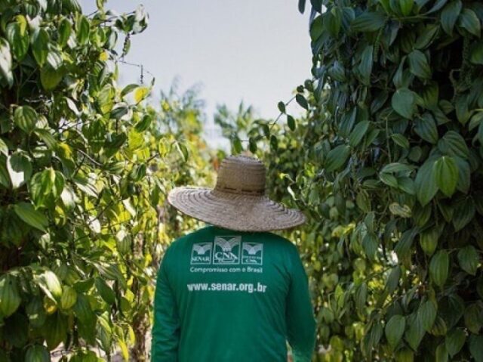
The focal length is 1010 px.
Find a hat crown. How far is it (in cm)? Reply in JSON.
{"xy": [241, 175], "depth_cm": 349.4}
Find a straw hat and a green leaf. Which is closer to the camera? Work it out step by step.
Straw hat: pixel (237, 199), depth ≈ 348.6 cm
Green leaf: pixel (426, 182), depth ≈ 284.0 cm
Depths: 284.0 < 348.6
Answer: green leaf
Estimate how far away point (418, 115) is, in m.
2.960
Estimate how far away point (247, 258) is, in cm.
334.3
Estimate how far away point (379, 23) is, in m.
2.985
